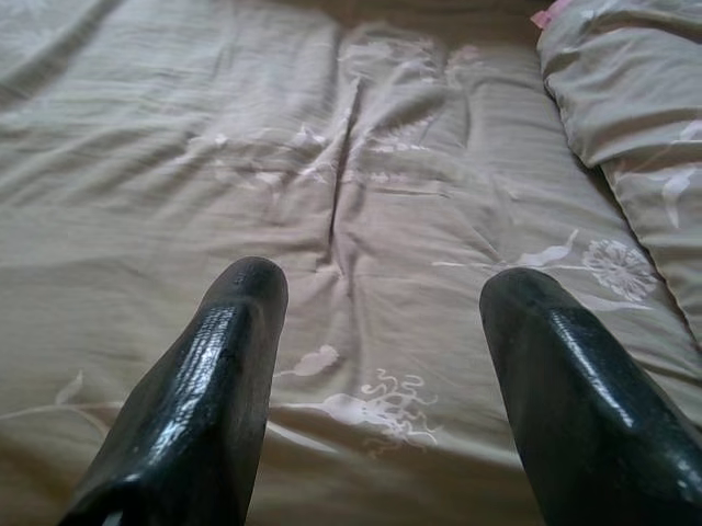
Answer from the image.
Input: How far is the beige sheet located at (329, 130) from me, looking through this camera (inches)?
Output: The beige sheet located at (329, 130) appears at a camera distance of 17.3 inches.
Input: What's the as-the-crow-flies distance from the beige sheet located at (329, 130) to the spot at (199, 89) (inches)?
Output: The distance of the beige sheet located at (329, 130) from the spot at (199, 89) is about 5.8 inches.
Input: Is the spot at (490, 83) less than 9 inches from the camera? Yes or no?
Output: no
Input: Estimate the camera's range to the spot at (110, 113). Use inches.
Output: The z-distance from the camera to the spot at (110, 113) is 16.2 inches.
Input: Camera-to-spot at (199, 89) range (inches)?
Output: From where the picture was taken, the spot at (199, 89) is about 17.9 inches away.
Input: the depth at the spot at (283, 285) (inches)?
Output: The scene depth at the spot at (283, 285) is 4.0 inches.
